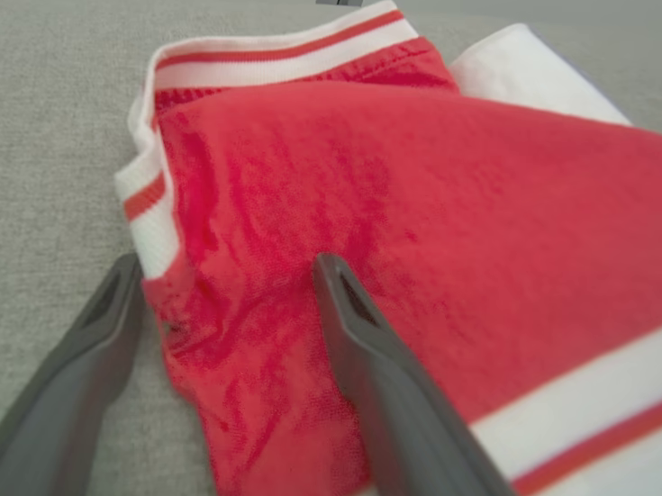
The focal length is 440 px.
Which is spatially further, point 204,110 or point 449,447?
point 204,110

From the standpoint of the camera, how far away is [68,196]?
111 mm

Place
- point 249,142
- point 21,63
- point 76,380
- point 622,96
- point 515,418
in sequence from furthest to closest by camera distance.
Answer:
point 622,96 > point 21,63 > point 249,142 > point 515,418 > point 76,380

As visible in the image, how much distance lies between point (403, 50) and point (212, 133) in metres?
0.075

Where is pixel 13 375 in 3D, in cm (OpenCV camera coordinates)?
(-6.4, 2.7, 7.9)

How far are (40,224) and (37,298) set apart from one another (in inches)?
0.92

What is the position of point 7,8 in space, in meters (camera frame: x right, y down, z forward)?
(-0.159, -0.120, 0.187)

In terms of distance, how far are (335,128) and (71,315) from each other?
0.078m

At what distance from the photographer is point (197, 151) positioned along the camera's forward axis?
0.349ft

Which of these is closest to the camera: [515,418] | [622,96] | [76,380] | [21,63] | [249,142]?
[76,380]

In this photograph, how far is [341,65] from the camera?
0.463 ft

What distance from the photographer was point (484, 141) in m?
0.117

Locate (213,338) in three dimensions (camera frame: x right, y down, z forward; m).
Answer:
(-0.025, 0.019, 0.092)

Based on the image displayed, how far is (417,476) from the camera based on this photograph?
6.3 cm

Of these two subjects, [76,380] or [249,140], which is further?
[249,140]

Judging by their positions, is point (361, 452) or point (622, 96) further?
point (622, 96)

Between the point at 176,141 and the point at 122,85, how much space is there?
0.066 meters

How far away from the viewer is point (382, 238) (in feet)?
0.351

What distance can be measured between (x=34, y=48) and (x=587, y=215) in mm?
201

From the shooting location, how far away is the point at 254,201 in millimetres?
104

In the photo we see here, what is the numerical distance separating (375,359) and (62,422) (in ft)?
0.166

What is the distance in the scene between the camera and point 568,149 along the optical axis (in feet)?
0.393

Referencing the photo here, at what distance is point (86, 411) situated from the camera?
0.063 m
